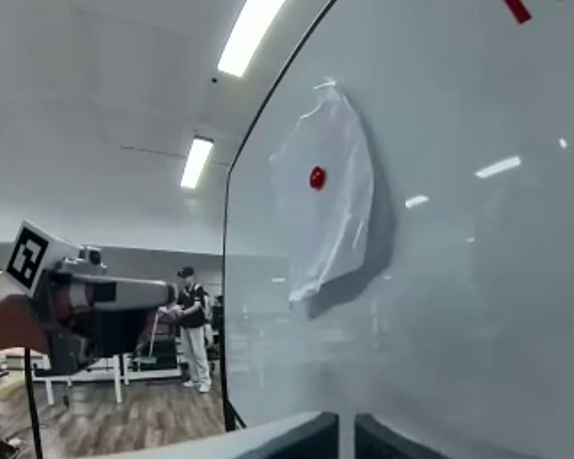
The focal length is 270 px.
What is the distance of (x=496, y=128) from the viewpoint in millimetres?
146

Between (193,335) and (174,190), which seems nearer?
(193,335)

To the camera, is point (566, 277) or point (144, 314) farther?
point (144, 314)

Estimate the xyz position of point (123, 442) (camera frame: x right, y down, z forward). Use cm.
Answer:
(-168.8, 189.2, 195.0)

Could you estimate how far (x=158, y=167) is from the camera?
4712 millimetres

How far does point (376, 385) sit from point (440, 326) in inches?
3.72

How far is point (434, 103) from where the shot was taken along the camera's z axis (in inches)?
7.93

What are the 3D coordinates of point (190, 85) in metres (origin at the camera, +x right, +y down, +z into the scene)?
(-1.243, -1.802, 3.284)

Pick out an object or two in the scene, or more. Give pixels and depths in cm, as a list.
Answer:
- sheet (332, 211): 32.2 cm

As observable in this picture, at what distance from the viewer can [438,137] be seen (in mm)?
194

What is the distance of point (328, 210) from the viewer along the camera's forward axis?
33.3 centimetres

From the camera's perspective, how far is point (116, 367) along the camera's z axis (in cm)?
313.5

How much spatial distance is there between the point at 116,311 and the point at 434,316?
293 mm

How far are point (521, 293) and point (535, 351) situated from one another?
0.036 meters

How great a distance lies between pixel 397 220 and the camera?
8.80 inches

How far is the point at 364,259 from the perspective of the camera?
258mm

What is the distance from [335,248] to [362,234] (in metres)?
0.040

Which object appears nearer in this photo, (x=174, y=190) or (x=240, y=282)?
(x=240, y=282)
